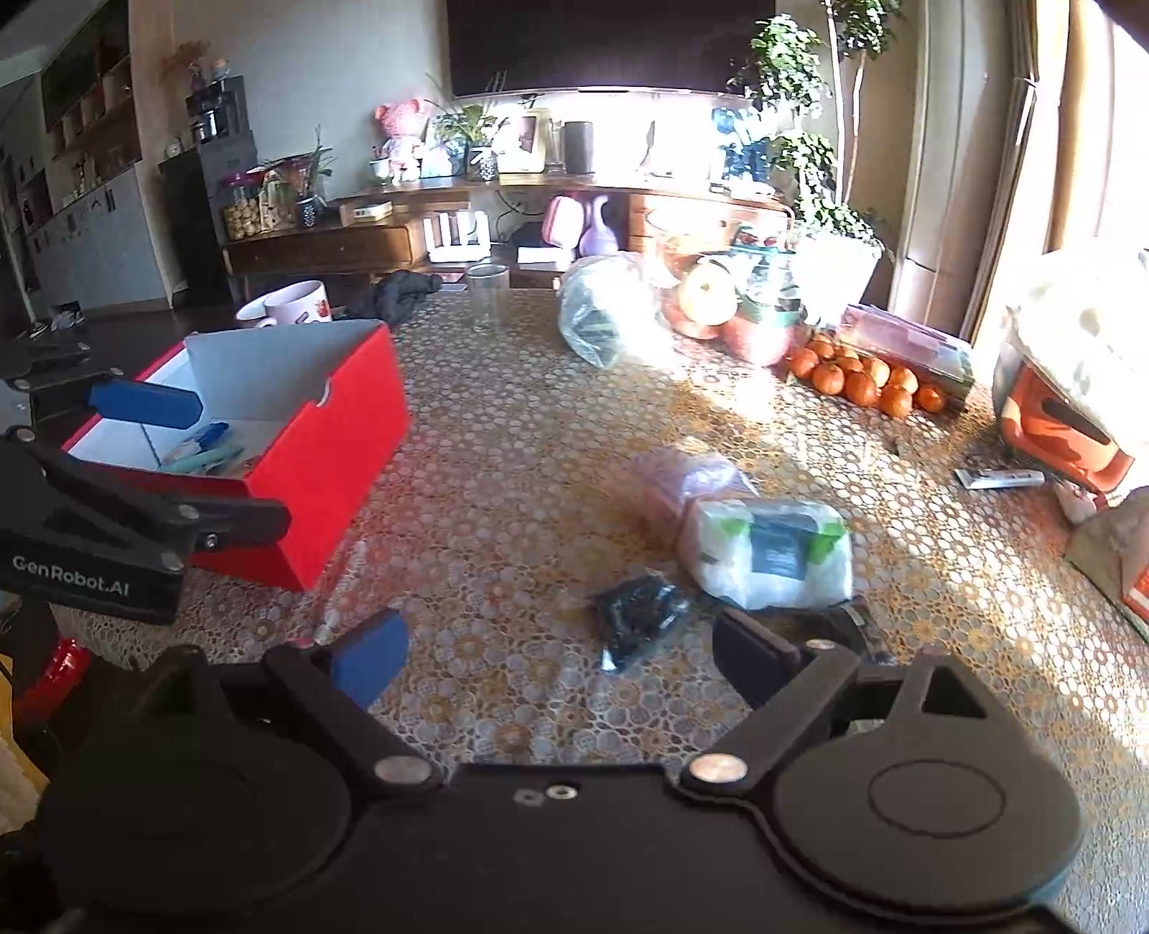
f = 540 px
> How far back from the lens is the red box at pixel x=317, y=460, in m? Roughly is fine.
0.35 metres
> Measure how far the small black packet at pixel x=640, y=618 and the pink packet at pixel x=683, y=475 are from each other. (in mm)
107 millimetres
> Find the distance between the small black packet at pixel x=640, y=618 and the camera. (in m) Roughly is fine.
0.30 metres
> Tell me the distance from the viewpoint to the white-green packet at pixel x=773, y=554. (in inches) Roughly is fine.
12 inches
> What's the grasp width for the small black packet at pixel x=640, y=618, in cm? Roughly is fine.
6 centimetres
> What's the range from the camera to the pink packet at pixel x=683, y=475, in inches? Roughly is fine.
14 inches
